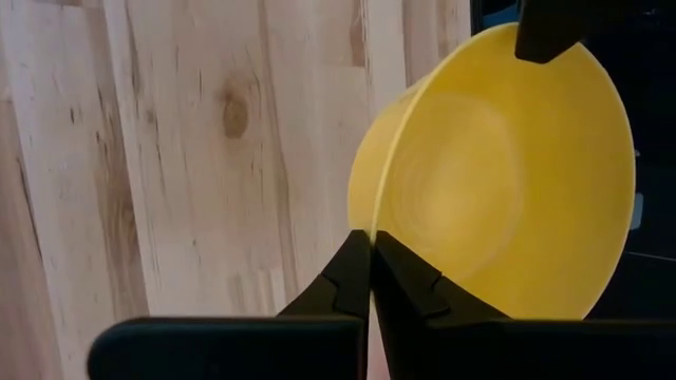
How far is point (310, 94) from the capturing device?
0.862 feet

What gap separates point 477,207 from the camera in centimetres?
15.4

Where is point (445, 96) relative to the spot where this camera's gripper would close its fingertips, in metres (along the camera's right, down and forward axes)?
(0.030, -0.057, 0.022)

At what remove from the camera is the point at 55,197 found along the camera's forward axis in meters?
0.18

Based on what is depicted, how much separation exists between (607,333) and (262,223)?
0.23 m

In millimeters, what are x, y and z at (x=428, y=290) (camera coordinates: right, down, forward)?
(17, 19, 68)

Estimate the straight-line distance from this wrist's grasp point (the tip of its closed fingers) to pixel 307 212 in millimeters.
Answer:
161

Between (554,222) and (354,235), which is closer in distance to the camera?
(354,235)

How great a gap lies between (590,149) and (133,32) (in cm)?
24.4

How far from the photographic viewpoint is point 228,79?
230mm

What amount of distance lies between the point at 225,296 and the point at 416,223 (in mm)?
155

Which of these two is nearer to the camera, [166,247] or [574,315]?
[574,315]

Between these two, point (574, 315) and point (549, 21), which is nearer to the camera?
point (549, 21)

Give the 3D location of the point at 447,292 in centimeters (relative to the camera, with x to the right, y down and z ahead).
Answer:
(2.1, 1.9, 6.7)

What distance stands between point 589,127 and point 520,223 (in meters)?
0.05

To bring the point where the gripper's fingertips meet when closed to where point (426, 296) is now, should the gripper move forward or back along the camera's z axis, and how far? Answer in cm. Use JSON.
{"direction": "back", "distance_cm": 4.4}

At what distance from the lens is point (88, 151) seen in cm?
19.0

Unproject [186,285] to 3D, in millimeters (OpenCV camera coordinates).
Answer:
(-100, 59, 221)

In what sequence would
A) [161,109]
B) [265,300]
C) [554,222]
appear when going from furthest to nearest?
[265,300] > [161,109] > [554,222]

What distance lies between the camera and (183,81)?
0.704ft

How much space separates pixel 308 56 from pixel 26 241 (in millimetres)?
209

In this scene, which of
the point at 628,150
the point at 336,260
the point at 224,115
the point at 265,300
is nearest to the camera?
the point at 336,260

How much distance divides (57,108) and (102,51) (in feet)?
0.13

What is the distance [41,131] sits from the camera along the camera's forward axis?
0.587 ft

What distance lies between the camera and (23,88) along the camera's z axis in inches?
6.88

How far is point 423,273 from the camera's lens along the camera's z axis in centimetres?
7.5

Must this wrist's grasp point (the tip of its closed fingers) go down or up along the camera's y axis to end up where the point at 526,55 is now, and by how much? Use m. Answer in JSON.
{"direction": "up", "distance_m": 0.065}
